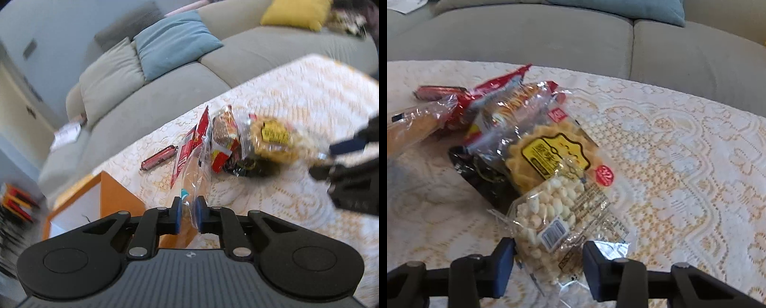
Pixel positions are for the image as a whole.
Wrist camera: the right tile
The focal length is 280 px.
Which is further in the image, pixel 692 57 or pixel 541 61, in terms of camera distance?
pixel 692 57

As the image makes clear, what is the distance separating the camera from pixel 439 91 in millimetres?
363

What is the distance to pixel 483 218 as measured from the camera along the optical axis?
234mm

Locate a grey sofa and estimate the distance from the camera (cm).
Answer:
(553, 33), 61.2 cm

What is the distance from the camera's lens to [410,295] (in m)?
0.059

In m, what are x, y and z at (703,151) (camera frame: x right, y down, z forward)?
(0.161, -0.006, 0.331)

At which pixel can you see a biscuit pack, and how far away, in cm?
[512,107], 25.2 cm

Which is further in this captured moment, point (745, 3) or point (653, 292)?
point (745, 3)

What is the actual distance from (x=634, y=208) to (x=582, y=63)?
346 mm

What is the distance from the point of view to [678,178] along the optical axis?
0.291 m

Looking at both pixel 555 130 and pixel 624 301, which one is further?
pixel 555 130

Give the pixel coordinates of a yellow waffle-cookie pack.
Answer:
(550,156)

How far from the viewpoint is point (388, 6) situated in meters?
0.763

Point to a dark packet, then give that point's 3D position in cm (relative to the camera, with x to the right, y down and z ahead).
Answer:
(482,174), at (-8.1, 1.7, 23.2)

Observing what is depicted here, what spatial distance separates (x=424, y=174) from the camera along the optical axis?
0.878 feet

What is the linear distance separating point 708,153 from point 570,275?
27.3 cm

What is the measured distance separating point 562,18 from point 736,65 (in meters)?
0.460

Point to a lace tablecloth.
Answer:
(703,171)

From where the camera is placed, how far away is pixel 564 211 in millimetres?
139

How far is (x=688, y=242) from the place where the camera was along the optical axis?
23.0 cm

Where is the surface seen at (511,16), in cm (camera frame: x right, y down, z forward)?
(-16.9, -38.0, 69.2)

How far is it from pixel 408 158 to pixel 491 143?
0.137 metres
